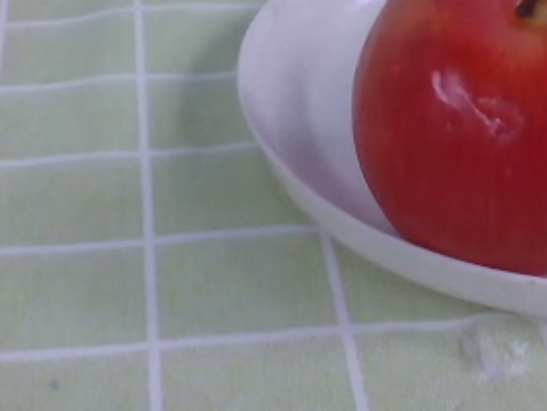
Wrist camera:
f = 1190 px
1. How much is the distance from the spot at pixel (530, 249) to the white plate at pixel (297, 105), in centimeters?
about 10.7 cm
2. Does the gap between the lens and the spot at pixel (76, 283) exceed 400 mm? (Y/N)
N
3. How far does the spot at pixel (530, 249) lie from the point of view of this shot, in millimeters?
about 284 mm
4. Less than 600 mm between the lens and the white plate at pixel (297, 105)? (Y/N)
Y
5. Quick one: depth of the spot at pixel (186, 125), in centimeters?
about 37.1 cm
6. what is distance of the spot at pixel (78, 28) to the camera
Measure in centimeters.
about 41.6 cm
